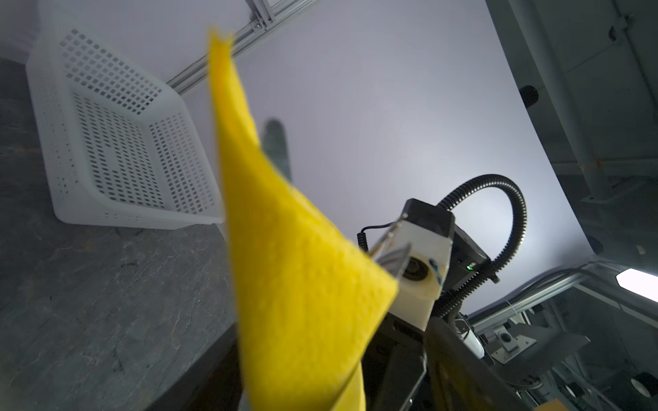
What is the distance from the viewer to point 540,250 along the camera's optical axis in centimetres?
70.8

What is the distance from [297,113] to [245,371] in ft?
2.223

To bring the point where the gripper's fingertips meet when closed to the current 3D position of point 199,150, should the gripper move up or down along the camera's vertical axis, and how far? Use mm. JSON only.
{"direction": "up", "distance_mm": 164}

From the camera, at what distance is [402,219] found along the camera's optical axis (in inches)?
5.05

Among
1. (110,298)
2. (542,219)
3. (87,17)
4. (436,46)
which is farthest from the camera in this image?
(542,219)

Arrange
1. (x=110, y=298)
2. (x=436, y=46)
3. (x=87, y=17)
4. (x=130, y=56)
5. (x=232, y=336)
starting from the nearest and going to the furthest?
(x=232, y=336), (x=110, y=298), (x=87, y=17), (x=130, y=56), (x=436, y=46)

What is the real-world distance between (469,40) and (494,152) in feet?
0.991

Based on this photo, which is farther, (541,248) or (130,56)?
(541,248)

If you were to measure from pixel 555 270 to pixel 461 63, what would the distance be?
65.4 centimetres

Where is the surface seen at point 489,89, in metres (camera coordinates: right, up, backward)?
(0.445, 0.299, -0.654)

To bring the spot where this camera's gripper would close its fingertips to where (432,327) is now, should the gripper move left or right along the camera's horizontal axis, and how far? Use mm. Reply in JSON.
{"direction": "right", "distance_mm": 37}

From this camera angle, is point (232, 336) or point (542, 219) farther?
point (542, 219)

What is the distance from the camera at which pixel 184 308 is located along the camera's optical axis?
42.8 cm

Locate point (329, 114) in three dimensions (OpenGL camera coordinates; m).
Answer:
(-0.009, 0.238, -0.670)

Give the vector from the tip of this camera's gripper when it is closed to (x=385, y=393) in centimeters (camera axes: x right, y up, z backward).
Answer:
(2.9, -4.5, -3.0)

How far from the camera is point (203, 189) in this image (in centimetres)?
52.1

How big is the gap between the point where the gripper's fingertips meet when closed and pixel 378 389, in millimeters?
64

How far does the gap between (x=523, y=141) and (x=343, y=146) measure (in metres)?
0.522

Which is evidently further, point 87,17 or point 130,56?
point 130,56

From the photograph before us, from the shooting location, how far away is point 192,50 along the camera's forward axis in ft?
1.982

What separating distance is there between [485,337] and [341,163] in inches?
26.56

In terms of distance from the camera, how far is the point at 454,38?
0.637m

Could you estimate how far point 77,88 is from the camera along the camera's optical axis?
0.434 m

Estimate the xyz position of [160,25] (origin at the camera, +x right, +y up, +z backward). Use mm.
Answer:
(-377, 361, -503)

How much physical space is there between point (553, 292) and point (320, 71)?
0.912 m

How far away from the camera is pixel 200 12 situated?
1.739 feet

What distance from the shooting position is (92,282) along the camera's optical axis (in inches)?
12.52
